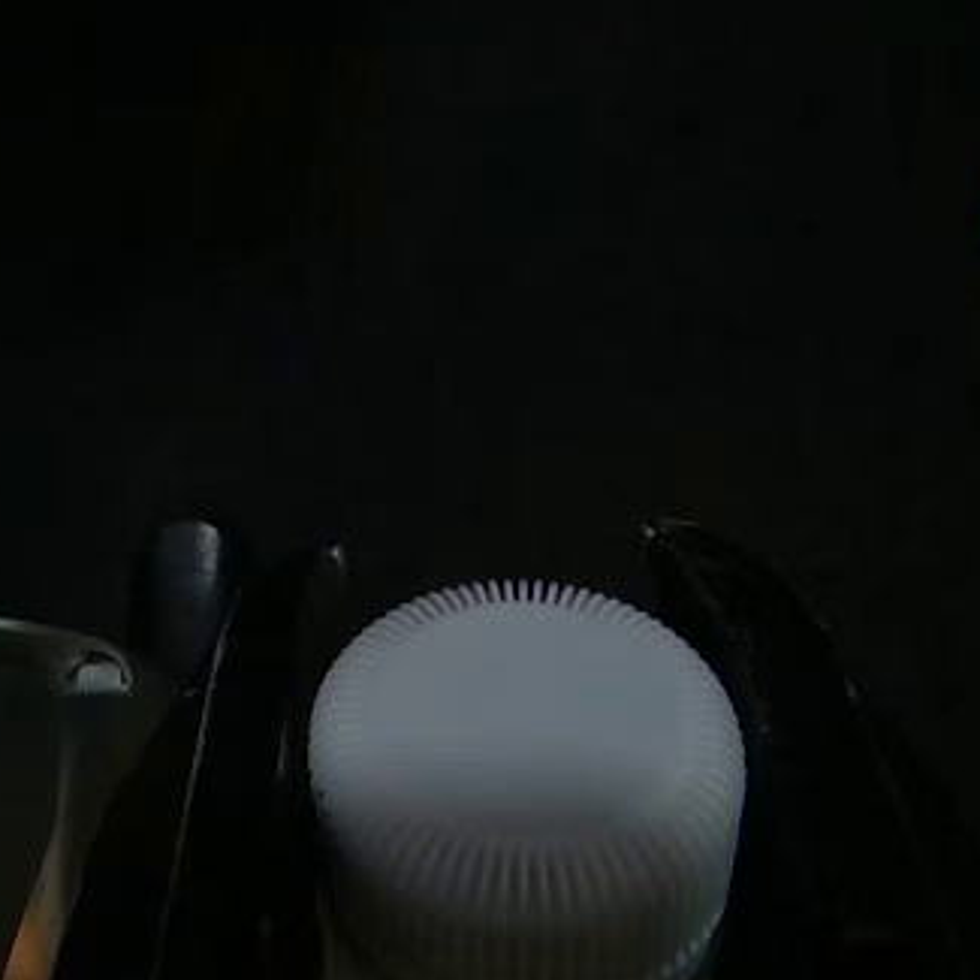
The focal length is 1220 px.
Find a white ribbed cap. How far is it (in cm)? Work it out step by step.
Pixel: (523, 743)
Edge pixels: (321, 818), (737, 818)
Size in the image = 737 - 321 = 416 px
True size ≈ 2.4 cm
Distance from the camera = focal length · true size / size in the image = 1220 · 2.4 / 416 = 7.0 cm
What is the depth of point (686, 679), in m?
0.076
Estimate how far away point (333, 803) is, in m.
0.072
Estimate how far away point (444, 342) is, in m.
0.649
